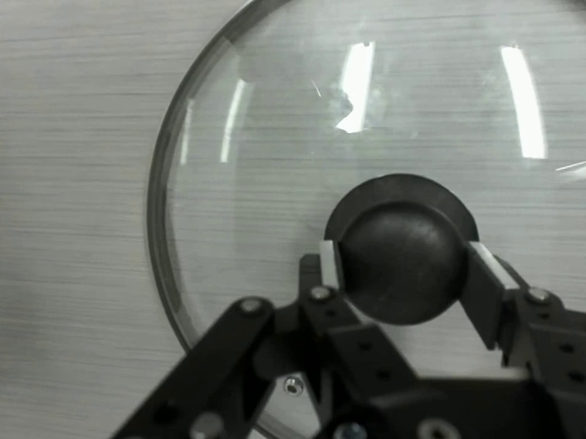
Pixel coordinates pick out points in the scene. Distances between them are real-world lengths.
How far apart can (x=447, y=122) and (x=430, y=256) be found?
77mm

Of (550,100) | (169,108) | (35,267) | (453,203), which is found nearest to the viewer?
(453,203)

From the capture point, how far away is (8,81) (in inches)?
9.76

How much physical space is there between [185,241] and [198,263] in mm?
14

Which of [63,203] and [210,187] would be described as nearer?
[210,187]

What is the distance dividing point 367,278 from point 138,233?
0.476 feet

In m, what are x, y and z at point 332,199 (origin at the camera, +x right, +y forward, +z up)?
(0.020, 0.221, 0.010)

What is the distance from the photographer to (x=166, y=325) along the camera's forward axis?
0.859 ft

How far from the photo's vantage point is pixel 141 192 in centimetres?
24.5

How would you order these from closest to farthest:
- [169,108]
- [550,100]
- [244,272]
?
1. [550,100]
2. [169,108]
3. [244,272]

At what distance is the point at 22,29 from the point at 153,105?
7.9 cm

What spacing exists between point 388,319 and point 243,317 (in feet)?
0.22

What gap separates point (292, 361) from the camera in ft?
0.39

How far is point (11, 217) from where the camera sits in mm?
269

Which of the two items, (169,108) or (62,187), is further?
(62,187)

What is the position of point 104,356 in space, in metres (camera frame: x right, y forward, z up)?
(-0.114, 0.277, -0.083)

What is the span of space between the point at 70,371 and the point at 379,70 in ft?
0.83

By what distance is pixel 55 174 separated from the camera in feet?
0.84

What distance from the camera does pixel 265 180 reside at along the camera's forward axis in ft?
0.74

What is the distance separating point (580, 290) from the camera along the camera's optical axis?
20.3cm

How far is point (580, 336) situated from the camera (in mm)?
97

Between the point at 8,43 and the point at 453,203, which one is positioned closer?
the point at 453,203

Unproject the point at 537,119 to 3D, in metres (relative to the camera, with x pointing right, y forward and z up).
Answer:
(0.107, 0.191, 0.044)
